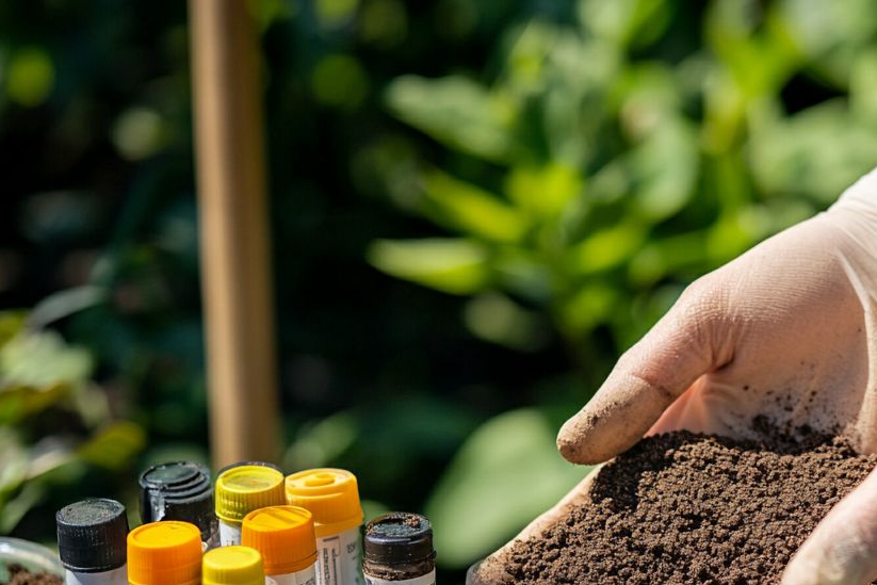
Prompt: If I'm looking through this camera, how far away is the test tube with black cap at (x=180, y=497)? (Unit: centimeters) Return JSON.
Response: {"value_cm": 54.2}

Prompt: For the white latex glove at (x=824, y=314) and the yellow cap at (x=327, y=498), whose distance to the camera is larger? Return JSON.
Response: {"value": "white latex glove"}

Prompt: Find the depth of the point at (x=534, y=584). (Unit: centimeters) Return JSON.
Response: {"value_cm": 55.6}

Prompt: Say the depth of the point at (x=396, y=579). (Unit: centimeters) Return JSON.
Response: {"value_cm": 52.2}

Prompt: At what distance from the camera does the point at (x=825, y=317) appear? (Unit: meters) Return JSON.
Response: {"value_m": 0.618}

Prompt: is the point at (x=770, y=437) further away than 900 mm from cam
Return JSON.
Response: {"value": false}

